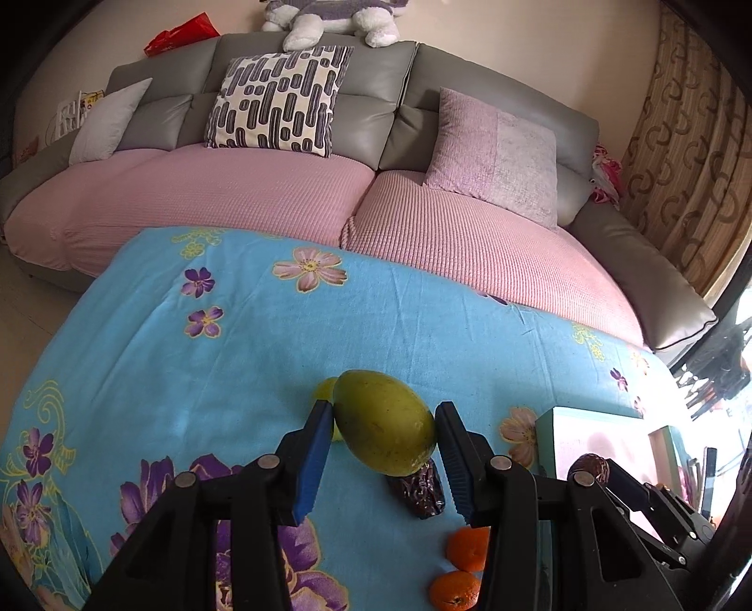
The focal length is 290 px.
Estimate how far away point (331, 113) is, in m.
0.629
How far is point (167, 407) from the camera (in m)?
0.183
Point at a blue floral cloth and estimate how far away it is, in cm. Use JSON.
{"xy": [197, 351], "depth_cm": 22.4}
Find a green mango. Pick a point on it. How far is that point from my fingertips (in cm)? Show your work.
Where the fingertips would meet: at (380, 406), depth ≈ 13.1 cm
Green mango: at (385, 423), depth ≈ 10.5 cm
Ahead = object depth - fingertip depth = 10.5 - 13.1 = -2.6 cm
Right of the fingertips ≈ 0.2 cm
Down from the fingertips ≈ 0.0 cm
Distance = √(ahead² + right² + down²) = √((-2.6)² + 0.2² + 0.0²) = 2.6 cm
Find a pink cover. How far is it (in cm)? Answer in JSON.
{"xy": [473, 242], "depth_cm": 47.6}
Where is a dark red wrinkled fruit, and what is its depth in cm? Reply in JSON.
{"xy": [419, 490], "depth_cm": 17.7}
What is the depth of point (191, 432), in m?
0.178
